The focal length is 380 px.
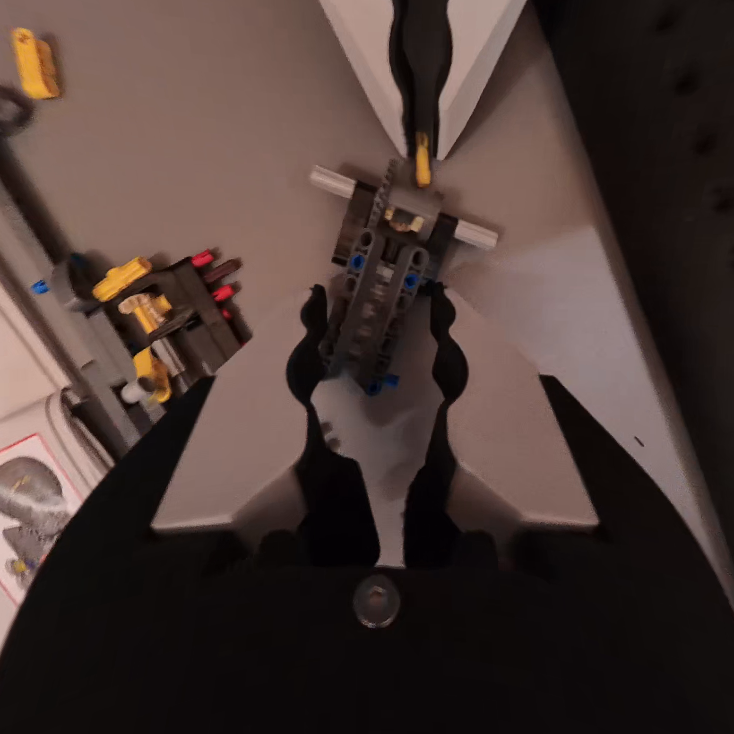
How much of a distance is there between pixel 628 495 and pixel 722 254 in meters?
0.11

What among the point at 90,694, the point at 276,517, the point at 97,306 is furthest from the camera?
the point at 97,306

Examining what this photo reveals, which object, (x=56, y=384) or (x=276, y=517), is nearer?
(x=276, y=517)

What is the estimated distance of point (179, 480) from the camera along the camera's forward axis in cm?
7.3

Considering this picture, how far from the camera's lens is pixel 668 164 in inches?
4.77

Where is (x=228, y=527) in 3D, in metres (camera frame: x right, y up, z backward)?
(-0.022, -0.026, -0.065)

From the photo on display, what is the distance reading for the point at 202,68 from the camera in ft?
0.48

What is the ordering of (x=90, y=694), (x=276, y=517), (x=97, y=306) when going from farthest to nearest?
1. (x=97, y=306)
2. (x=276, y=517)
3. (x=90, y=694)

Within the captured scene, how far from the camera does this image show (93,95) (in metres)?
0.15

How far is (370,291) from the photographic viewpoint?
0.14 meters

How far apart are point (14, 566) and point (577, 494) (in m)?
0.23

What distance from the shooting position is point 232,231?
6.17 inches

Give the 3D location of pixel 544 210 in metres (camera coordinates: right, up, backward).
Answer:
(0.072, 0.064, -0.145)

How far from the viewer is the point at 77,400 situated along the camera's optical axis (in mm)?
170

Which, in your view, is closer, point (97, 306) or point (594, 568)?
point (594, 568)

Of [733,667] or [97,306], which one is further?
[97,306]

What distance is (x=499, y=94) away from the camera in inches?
5.46

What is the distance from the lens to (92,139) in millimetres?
155

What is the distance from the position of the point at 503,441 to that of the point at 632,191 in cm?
11.8

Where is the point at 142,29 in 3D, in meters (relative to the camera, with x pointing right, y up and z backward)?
(-0.090, 0.136, -0.146)

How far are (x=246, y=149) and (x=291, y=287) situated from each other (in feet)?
0.19

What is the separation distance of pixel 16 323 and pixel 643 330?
0.855ft

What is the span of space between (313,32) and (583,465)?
0.18m
